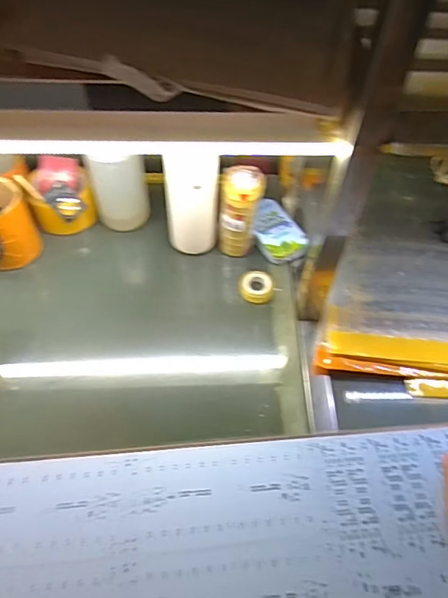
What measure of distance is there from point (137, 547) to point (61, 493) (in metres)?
0.102

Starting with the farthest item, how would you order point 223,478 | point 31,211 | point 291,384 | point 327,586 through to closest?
1. point 31,211
2. point 291,384
3. point 223,478
4. point 327,586

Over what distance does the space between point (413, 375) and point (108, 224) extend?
1.576 ft

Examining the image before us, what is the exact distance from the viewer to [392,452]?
56.0 centimetres

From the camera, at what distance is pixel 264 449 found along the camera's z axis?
0.554 m

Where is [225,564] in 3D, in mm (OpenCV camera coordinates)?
(1, 272, 490)

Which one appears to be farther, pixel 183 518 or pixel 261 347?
pixel 261 347

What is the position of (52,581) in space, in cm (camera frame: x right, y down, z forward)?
(-17.0, 28.2, 47.7)

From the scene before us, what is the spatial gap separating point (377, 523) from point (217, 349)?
0.280m

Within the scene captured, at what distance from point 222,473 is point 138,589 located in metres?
0.139

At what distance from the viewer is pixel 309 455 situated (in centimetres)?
55.3

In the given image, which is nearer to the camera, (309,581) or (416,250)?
(309,581)

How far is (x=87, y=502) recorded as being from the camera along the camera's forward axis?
0.517 metres

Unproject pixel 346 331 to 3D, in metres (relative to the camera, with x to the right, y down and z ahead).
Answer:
(0.160, 0.043, 0.625)

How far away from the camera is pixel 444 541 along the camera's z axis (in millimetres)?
511

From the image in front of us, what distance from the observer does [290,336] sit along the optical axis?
641 millimetres

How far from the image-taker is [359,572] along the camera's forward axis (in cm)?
49.0

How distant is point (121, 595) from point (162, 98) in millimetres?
470

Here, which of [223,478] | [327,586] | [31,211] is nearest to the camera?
[327,586]

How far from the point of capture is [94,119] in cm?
56.6

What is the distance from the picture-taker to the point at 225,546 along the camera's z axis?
49.9 cm

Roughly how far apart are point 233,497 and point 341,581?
0.440ft

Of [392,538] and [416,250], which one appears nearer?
[392,538]
